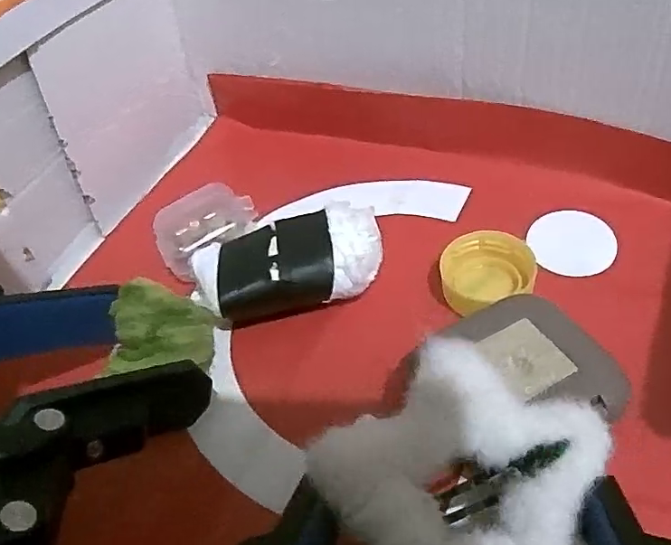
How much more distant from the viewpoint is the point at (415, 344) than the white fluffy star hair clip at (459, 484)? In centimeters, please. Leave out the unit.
6.3

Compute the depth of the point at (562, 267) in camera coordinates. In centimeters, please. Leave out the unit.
17.8

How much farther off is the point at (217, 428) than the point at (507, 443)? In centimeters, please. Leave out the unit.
5.5

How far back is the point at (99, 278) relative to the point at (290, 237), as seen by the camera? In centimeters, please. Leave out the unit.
3.8

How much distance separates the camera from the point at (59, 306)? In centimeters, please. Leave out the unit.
14.8

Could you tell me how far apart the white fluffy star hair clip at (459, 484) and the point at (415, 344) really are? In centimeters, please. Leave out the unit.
6.6

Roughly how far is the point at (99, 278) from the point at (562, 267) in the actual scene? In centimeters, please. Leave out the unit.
17.7

